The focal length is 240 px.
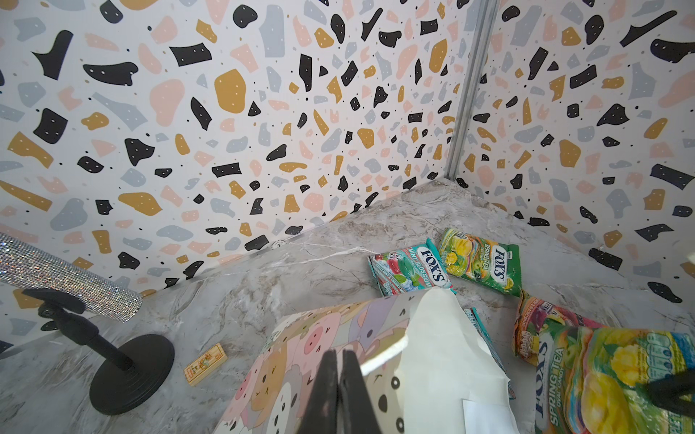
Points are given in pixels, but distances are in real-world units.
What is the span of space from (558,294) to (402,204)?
0.39 metres

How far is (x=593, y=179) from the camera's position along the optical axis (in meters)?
0.54

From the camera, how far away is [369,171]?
683 mm

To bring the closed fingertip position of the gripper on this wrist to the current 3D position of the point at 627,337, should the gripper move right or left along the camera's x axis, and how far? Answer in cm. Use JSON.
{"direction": "right", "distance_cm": 24.8}

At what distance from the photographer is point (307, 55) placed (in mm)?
462

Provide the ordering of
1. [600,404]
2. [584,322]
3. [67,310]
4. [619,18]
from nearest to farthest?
[600,404] → [67,310] → [584,322] → [619,18]

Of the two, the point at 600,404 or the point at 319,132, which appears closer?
the point at 600,404

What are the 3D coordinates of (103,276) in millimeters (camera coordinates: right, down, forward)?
(-475, 85, 479)

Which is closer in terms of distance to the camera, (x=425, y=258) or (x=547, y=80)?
(x=425, y=258)

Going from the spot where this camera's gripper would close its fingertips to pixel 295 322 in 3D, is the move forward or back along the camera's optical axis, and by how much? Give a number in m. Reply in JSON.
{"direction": "forward", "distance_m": 0.175}

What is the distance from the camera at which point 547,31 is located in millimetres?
524

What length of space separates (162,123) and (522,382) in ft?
2.27

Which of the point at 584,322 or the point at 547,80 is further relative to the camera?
the point at 547,80

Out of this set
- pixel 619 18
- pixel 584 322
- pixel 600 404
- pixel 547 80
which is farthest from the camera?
pixel 547 80

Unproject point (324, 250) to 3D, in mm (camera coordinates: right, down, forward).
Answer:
(-46, 48, 590)

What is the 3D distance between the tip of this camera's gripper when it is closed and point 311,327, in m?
0.15

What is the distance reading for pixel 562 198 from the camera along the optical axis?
597 mm

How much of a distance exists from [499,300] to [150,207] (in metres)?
0.69

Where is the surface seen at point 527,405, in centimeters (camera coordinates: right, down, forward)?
(26.4, 23.4, 34.5)

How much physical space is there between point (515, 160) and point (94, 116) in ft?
2.94

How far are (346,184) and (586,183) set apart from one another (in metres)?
0.56

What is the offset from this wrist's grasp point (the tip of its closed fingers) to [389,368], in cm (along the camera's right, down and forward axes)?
(2.6, 2.1, 3.9)

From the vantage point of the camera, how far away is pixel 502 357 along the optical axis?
394mm

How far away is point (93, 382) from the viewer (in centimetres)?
38.4

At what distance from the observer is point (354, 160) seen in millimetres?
641

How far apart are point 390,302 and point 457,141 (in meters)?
0.75

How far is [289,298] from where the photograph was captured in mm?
496
